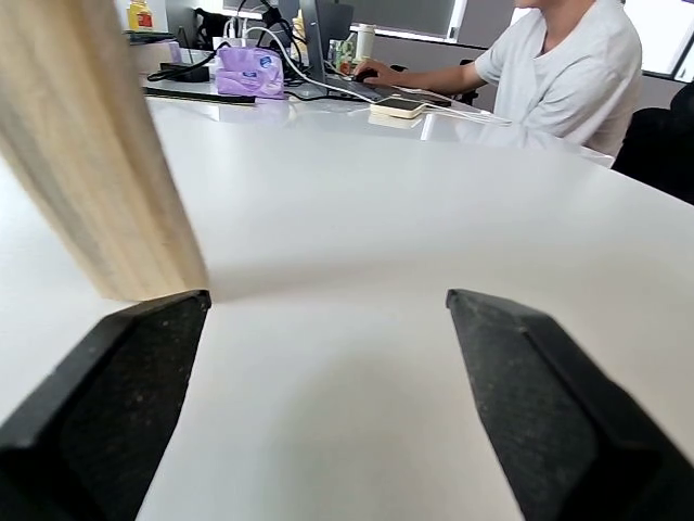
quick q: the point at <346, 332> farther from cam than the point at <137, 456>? Yes
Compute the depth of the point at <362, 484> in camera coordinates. ~9.5 cm
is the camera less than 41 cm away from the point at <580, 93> No
